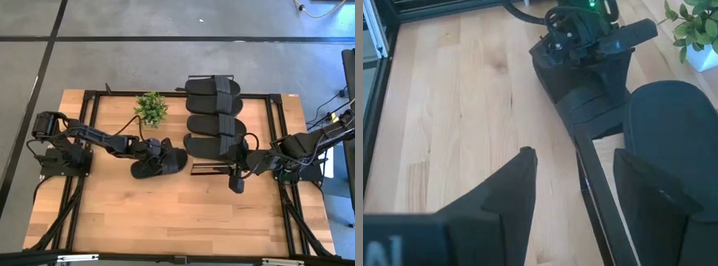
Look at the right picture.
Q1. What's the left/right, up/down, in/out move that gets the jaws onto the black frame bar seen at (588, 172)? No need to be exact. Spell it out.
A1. Right: two centimetres, then down: five centimetres, then forward: seven centimetres

